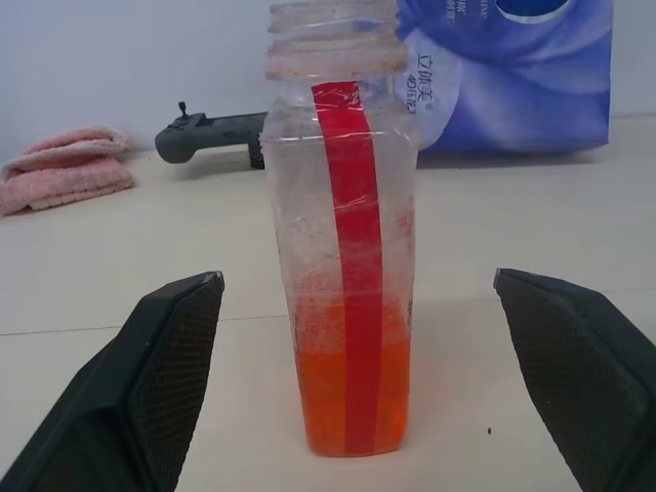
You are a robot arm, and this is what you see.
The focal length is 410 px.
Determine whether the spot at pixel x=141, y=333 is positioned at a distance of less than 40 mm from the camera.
No.
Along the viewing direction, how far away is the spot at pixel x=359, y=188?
Around 106 mm.
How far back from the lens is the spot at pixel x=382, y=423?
Around 150 mm.
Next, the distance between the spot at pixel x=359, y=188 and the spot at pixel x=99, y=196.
Around 420 mm.
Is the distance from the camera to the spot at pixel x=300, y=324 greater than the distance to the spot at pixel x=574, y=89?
No.
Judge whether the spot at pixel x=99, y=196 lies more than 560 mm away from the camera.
No.
